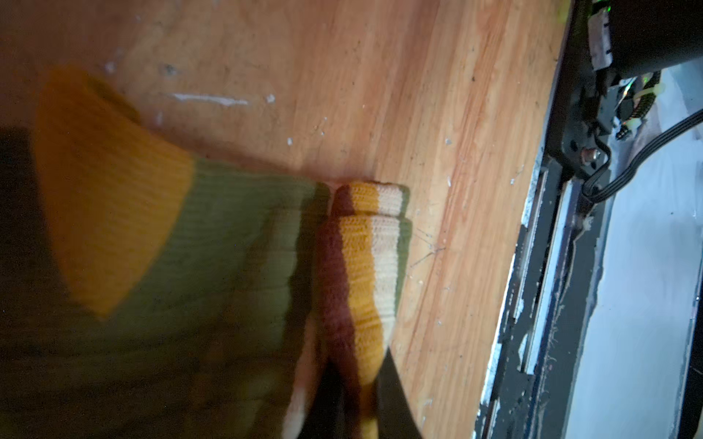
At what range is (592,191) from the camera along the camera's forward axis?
0.652 feet

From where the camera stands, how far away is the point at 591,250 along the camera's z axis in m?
0.21

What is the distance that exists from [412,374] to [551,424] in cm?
16.7

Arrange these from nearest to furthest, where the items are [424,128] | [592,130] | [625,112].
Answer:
1. [424,128]
2. [592,130]
3. [625,112]

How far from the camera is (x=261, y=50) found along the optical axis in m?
0.08

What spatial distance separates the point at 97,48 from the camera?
65 mm

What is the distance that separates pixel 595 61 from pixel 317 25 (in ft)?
0.70

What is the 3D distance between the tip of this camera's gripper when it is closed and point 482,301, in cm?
9.3

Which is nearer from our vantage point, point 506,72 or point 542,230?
point 506,72

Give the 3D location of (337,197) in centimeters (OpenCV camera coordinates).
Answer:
(-0.6, -0.4, 7.9)

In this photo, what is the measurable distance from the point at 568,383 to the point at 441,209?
0.20 m

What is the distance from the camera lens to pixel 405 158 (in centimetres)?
11.6

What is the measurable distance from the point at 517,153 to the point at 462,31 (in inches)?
2.98

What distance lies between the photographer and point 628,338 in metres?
0.27

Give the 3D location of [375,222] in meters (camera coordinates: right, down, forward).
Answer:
(0.006, 0.003, 0.077)

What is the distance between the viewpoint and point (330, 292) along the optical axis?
0.243 ft

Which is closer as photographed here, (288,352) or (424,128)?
(288,352)

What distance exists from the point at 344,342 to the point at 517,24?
0.623 feet

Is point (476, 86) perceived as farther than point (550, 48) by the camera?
No

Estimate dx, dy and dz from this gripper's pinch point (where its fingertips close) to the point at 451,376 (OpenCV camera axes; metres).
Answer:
(0.054, 0.036, 0.045)

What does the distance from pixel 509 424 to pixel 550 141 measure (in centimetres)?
19.0

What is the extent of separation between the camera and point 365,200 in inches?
3.08

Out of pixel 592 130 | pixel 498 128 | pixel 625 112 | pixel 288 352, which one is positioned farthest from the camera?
pixel 625 112

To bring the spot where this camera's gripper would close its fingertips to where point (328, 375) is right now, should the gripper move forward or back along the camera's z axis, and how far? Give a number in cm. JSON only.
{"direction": "back", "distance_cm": 2.0}

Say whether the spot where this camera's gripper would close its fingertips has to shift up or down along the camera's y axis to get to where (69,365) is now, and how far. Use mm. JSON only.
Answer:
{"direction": "up", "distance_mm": 17}

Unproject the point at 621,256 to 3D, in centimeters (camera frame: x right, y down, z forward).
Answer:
(26.3, 4.2, 24.5)

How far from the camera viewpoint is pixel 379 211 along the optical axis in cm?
8.0
